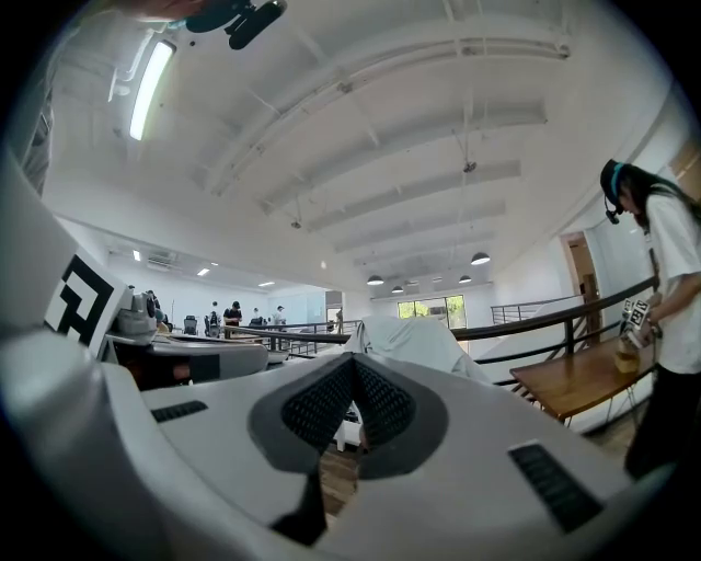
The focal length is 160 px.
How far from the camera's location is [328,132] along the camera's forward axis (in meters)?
2.061

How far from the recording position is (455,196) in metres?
3.530

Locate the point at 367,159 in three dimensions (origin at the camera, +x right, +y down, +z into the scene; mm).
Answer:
(236, -1958, 2471)

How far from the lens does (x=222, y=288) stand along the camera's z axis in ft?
20.057

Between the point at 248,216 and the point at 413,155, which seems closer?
the point at 413,155

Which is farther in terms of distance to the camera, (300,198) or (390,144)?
(300,198)

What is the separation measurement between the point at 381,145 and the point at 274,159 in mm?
1894

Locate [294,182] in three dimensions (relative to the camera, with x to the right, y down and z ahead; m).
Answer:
(-1.240, -1.908, 3.056)

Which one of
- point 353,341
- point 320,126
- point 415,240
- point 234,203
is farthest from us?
point 415,240

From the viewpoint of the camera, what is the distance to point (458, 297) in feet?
22.754

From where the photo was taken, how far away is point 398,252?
6.185m

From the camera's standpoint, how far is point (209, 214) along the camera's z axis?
2.766m

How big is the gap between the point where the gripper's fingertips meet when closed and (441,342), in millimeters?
412

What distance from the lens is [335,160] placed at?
8.617ft

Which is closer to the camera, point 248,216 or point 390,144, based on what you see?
point 390,144

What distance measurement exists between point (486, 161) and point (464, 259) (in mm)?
4859

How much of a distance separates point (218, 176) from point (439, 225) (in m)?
5.580

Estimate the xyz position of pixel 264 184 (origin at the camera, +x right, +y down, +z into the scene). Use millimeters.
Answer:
(-1874, -1881, 2960)

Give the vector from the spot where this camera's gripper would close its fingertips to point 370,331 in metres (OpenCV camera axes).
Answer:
(0.059, 0.122, 0.375)

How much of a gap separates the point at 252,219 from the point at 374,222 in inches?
131.29

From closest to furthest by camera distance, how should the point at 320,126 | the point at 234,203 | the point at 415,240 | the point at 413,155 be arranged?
1. the point at 320,126
2. the point at 413,155
3. the point at 234,203
4. the point at 415,240

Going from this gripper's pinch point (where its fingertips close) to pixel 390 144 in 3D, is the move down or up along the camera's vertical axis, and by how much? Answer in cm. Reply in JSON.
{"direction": "up", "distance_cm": 218.9}

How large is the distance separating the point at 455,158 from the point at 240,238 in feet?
16.370

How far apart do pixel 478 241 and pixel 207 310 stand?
11.037 m

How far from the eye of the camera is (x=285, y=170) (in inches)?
106.64

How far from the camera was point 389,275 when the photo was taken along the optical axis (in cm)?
759.9

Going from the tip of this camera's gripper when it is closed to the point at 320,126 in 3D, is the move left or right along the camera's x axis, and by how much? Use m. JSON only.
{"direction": "left", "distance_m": 0.494}
